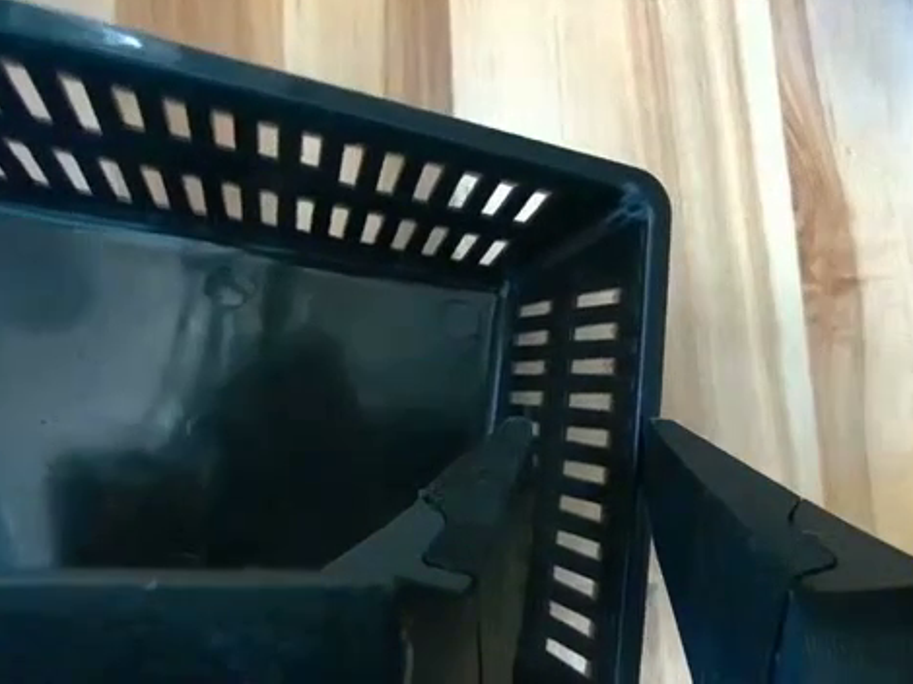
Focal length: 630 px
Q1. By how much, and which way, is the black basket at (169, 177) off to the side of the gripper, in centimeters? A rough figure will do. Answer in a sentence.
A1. The TCP must translate sideways to align with the black basket at (169, 177), by 8 centimeters left.

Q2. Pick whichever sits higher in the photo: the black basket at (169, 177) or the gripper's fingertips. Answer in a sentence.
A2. The black basket at (169, 177) is higher in the photo.

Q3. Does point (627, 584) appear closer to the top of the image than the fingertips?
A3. No.

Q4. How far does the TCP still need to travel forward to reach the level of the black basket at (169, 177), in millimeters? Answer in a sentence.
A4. Measured along the approach axis, the fingertips are short of the black basket at (169, 177) by 25 millimeters.

